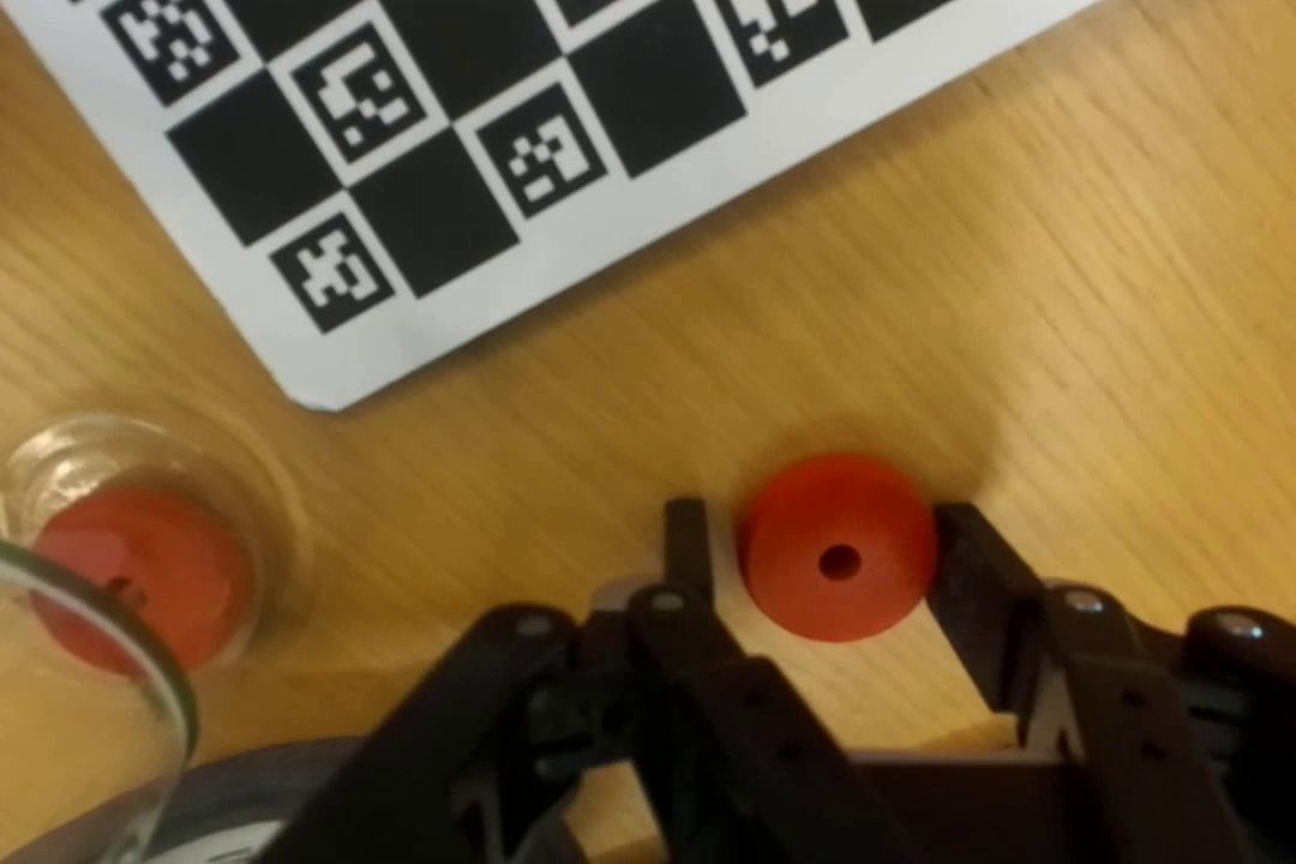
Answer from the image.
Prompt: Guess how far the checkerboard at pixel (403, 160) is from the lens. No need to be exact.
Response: 14 centimeters

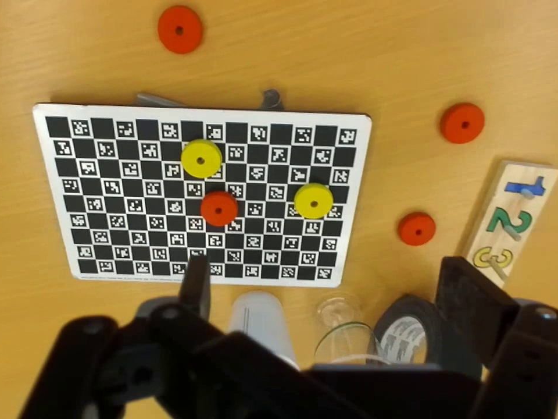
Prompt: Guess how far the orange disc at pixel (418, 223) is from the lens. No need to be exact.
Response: 44 centimeters

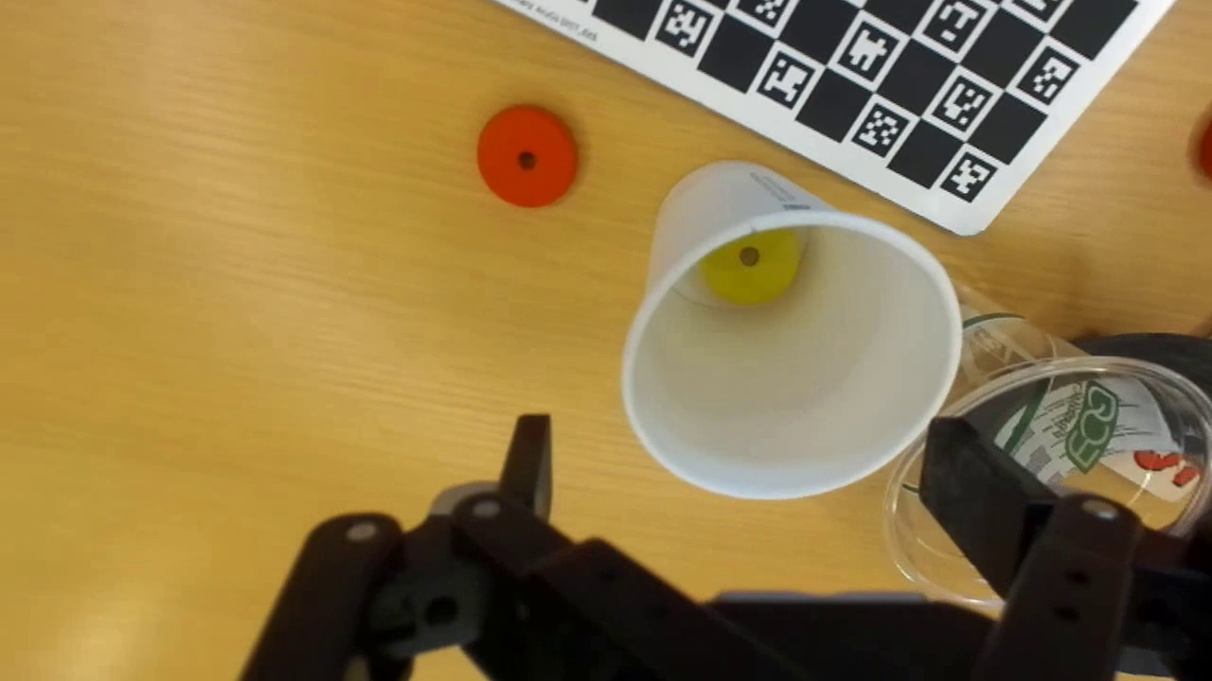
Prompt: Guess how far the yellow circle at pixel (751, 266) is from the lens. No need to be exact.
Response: 27 centimeters

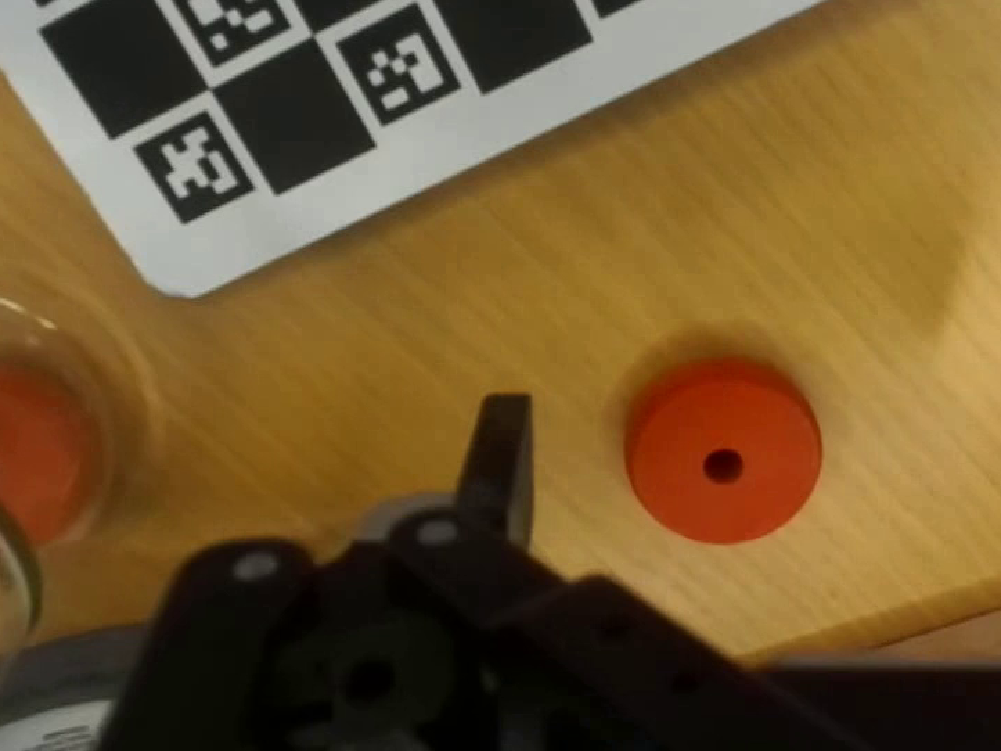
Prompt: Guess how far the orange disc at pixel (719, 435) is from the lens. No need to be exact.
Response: 19 centimeters

